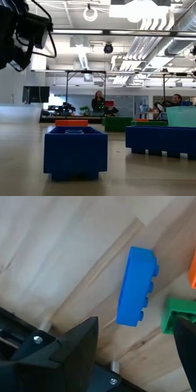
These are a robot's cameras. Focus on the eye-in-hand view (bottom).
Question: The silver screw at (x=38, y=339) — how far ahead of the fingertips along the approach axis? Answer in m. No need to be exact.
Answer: 0.07 m.

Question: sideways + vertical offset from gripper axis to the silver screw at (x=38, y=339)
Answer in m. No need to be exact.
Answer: Left by 0.10 m / down by 0.06 m.

